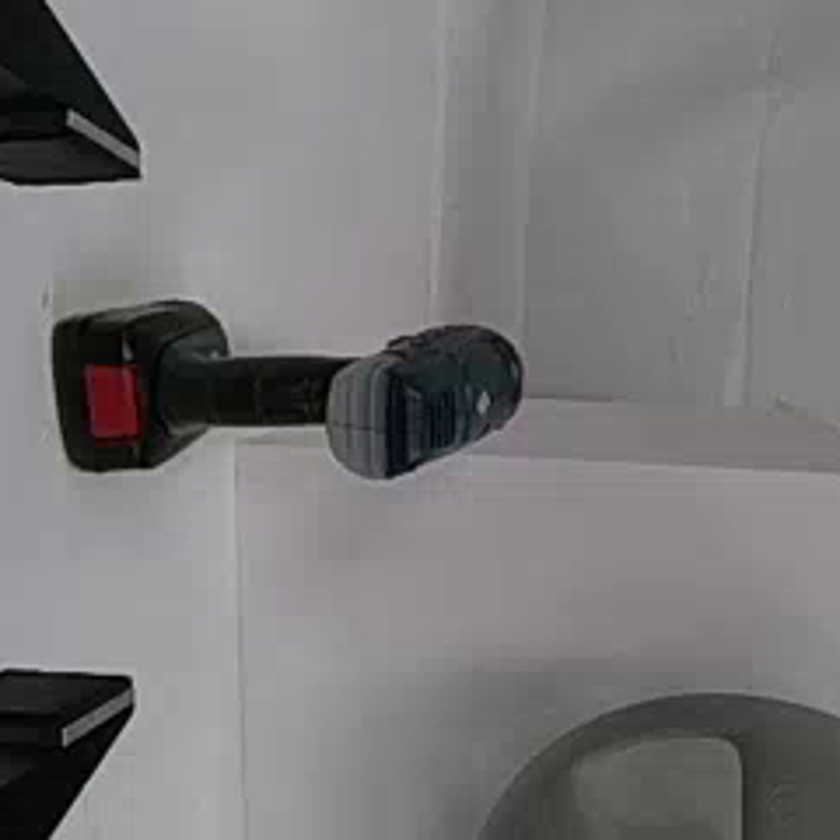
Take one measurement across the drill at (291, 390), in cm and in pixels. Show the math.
Real size: about 18.4 cm
Opposite edges: (56, 384), (518, 396)
Size in the image = sqrt((518 - 56)^2 + (396 - 384)^2) = 462 px
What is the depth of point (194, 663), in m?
0.413
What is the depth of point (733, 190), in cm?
94.7
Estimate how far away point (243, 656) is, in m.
0.465
